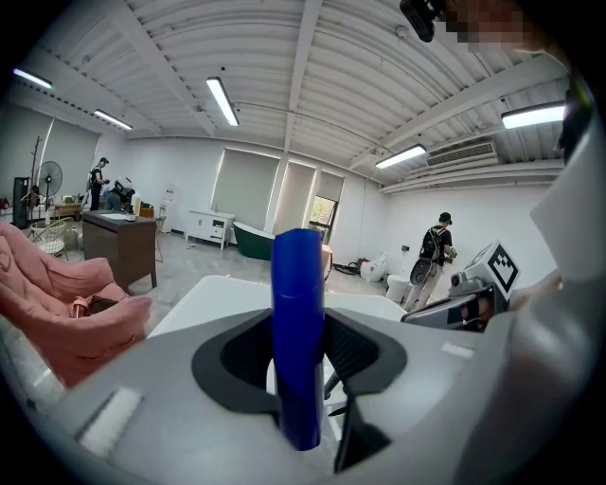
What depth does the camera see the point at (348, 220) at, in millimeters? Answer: Around 4090 millimeters
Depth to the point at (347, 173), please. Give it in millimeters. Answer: Around 3869 millimeters
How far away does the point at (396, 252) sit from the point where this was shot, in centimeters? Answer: Around 351.4 centimeters
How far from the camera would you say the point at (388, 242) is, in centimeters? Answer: Around 386.7 centimeters
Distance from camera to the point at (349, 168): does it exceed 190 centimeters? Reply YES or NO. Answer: YES
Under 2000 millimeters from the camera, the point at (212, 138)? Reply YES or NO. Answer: NO
